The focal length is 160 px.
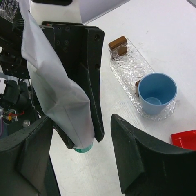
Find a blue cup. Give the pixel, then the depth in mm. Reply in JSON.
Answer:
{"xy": [157, 94], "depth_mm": 497}

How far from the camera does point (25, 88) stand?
0.633 m

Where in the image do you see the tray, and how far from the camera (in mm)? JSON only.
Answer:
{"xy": [130, 67], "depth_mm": 581}

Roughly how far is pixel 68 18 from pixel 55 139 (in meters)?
0.447

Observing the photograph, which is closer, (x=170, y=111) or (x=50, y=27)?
(x=50, y=27)

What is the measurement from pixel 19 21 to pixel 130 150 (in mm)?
208

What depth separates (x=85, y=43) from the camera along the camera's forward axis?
0.579 feet

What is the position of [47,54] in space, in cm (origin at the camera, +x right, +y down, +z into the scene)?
(-2.7, -2.3, 8.3)

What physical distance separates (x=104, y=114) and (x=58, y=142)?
180 mm

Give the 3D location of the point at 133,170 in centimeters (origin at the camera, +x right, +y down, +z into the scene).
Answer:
(1.8, 3.7, 8.4)

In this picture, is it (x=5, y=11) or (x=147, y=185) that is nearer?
(x=147, y=185)

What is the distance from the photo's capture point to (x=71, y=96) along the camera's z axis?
107 mm

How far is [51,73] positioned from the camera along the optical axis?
87mm

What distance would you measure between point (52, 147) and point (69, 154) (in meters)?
0.064

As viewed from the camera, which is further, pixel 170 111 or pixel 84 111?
pixel 170 111

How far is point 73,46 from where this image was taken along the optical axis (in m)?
0.184

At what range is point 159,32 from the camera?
2.012ft

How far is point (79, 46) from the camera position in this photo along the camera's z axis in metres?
0.187

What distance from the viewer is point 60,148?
527mm
